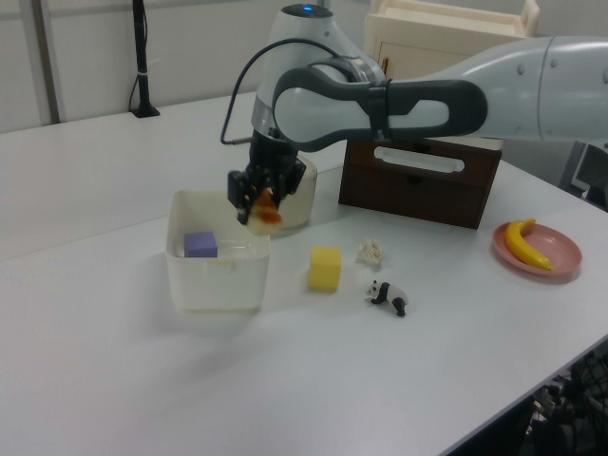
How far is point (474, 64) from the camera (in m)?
0.620
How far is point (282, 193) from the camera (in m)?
0.957
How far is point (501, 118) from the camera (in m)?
0.616
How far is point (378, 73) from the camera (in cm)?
75.6
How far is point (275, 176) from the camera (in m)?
0.917
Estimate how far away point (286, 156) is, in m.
0.864
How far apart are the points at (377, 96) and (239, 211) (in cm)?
36.9
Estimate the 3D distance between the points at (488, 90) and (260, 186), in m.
0.403
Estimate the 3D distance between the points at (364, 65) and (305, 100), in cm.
12.1
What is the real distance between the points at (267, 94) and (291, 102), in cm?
13.5
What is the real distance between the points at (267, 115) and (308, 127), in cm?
15.0
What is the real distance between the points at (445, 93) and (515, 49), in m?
0.090
